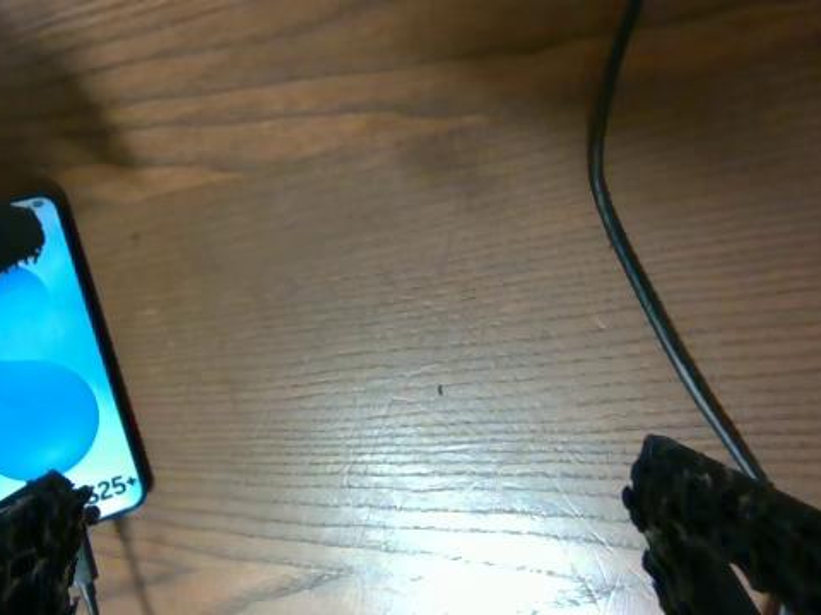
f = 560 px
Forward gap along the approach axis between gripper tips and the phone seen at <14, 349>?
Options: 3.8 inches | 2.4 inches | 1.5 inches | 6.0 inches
6.0 inches
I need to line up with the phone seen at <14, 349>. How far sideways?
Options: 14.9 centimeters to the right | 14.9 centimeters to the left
14.9 centimeters to the left
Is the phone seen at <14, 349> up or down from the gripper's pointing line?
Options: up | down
down
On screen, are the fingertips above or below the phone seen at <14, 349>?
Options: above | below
below
